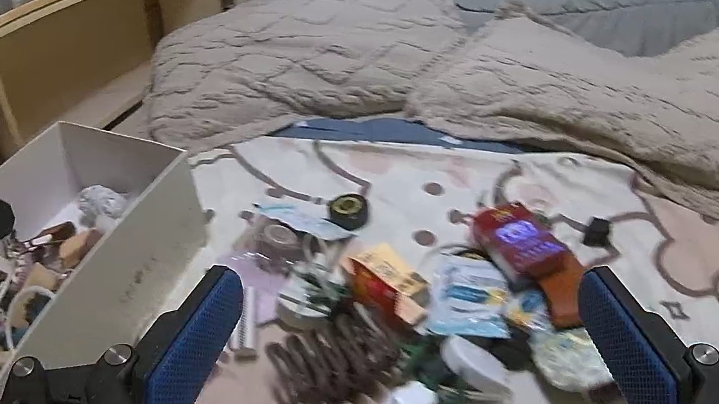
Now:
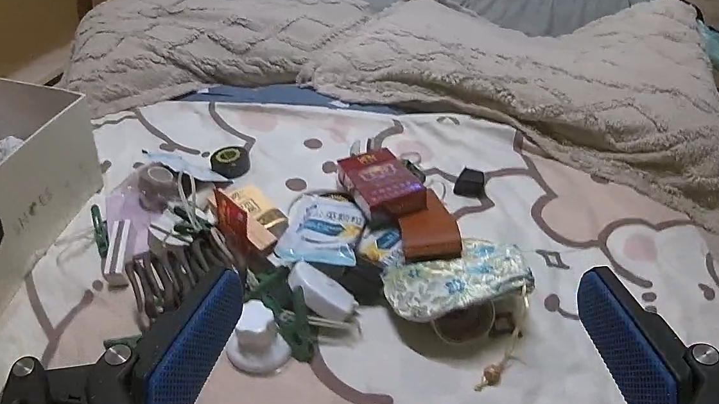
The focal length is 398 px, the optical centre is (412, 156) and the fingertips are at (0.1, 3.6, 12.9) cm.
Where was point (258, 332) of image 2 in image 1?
out of view
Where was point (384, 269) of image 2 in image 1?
[533, 336]
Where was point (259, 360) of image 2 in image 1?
out of view
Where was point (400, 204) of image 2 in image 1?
[542, 267]
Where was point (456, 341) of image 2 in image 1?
out of view
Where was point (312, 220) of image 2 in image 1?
[456, 287]
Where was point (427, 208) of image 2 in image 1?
[565, 267]
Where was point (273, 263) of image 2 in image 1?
[420, 334]
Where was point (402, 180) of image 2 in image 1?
[543, 241]
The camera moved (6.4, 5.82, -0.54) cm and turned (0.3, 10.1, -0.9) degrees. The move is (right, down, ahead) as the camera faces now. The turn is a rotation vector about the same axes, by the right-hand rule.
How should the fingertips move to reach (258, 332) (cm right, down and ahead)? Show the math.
Same point in image 1: out of view, so can't triangulate
Depth ≈ 22.3 cm
Right of the camera ≈ -9.9 cm
Down from the camera ≈ 11.3 cm
From the fingertips = (right, down, depth) - fingertips = (-9.9, 11.3, 22.3) - (0.1, 3.6, 12.9) = (-10.0, 7.7, 9.4) cm
Is that point where the fingertips would close? no
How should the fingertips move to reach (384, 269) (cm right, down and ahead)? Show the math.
Same point in image 1: (533, 336)
Lens distortion: too large to triangulate
Depth ≈ 29.7 cm
Right of the camera ≈ -2.1 cm
Down from the camera ≈ 8.7 cm
From the fingertips = (right, down, depth) - fingertips = (-2.1, 8.7, 29.7) - (0.1, 3.6, 12.9) = (-2.2, 5.1, 16.8) cm
Is that point where the fingertips would close? no
